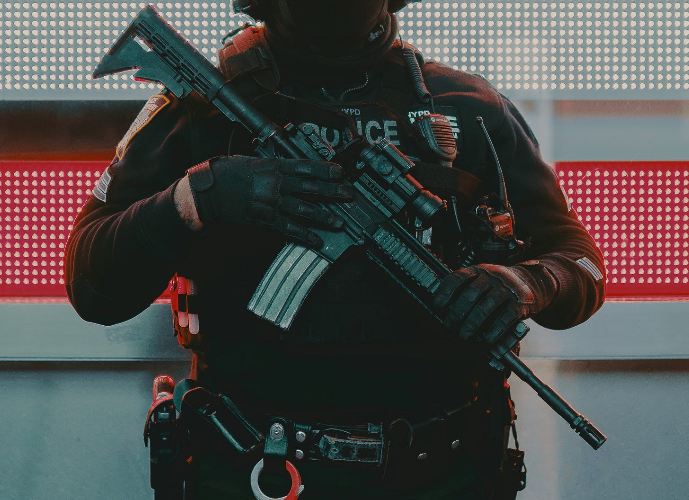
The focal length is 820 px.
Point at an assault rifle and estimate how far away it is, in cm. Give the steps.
Location: (361, 216)
Edges: (127, 30), (602, 440)
Apparent span = sqrt((602 - 127)^2 + (440 - 30)^2) = 627 px
Physical span ≈ 77.6 cm
Distance from the camera = focal length * physical span / apparent span = 820 * 77.6 / 627 = 101.5 cm
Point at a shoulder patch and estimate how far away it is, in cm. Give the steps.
Location: (142, 120)
Edges: (115, 154), (163, 94)
Apparent span = sqrt((163 - 115)^2 + (154 - 94)^2) = 77 px
Physical span ≈ 10.0 cm
Distance from the camera = focal length * physical span / apparent span = 820 * 10.0 / 77 = 106.5 cm
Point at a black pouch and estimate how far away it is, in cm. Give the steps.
Location: (421, 447)
Edges: (383, 486), (468, 401)
Apparent span = sqrt((468 - 383)^2 + (486 - 401)^2) = 120 px
Physical span ≈ 15.3 cm
Distance from the camera = focal length * physical span / apparent span = 820 * 15.3 / 120 = 104.5 cm
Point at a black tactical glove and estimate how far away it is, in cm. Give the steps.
Location: (269, 194)
Edges: (190, 185), (350, 199)
Apparent span = sqrt((350 - 190)^2 + (199 - 185)^2) = 161 px
Physical span ≈ 19.1 cm
Distance from the camera = focal length * physical span / apparent span = 820 * 19.1 / 161 = 97.3 cm
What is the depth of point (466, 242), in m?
1.074
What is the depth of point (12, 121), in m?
1.321
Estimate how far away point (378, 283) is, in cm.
106.2
